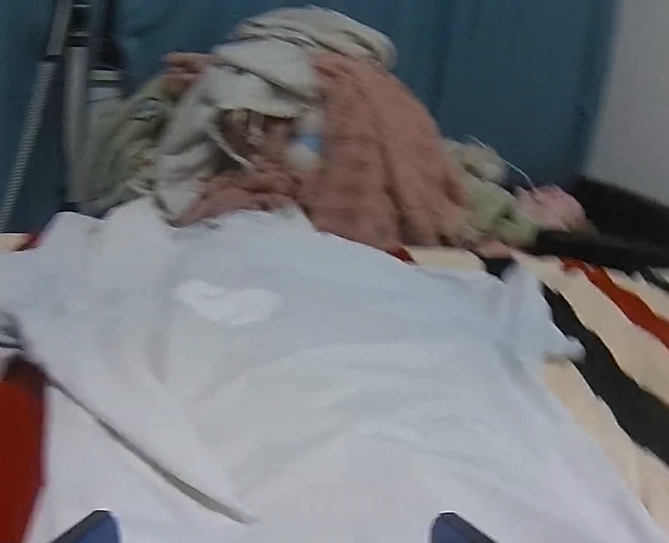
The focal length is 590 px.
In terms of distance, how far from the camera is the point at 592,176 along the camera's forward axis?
213.3 centimetres

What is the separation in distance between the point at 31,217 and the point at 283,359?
1239mm

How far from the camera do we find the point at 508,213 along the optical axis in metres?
1.519

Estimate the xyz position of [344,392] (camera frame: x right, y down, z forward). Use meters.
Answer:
(0.007, 0.087, 0.415)

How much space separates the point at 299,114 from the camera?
1.285m

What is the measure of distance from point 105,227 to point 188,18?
1.124 meters

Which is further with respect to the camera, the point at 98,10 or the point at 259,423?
the point at 98,10

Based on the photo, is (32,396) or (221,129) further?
(221,129)

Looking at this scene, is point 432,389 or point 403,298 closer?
point 432,389

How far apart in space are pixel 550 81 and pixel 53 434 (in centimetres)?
212.8

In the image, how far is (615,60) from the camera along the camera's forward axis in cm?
199.0

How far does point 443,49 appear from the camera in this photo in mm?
1843

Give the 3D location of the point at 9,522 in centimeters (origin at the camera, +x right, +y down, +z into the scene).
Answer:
(-17.2, 12.7, 25.4)

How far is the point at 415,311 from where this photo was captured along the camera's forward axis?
61.6 cm

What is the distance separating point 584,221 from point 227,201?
46.18 inches

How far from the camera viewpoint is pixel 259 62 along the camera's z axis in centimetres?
127.9

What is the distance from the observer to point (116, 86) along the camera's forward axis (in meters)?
1.544

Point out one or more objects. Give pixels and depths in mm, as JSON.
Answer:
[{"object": "pale blue T-shirt", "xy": [309, 399], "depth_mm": 400}]
